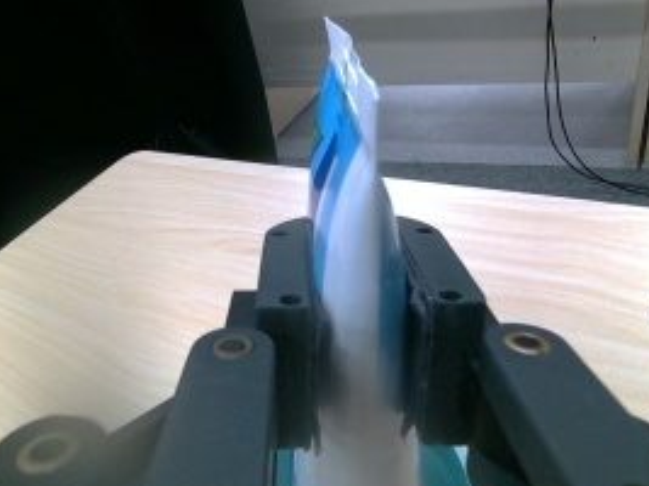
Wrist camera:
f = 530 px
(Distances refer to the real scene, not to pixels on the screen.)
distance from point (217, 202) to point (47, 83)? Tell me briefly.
My estimate is 108.4 centimeters.
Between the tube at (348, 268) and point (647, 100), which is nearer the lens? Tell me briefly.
It's the tube at (348, 268).
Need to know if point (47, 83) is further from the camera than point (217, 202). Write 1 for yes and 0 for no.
1
